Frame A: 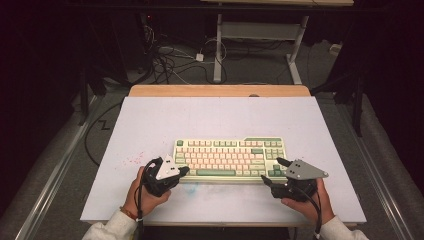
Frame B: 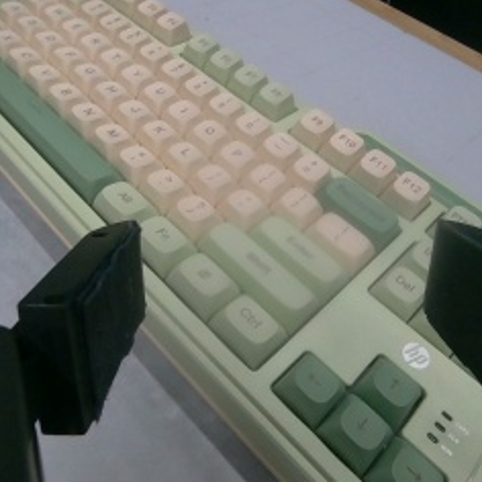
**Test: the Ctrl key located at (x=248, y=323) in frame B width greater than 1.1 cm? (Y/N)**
Y

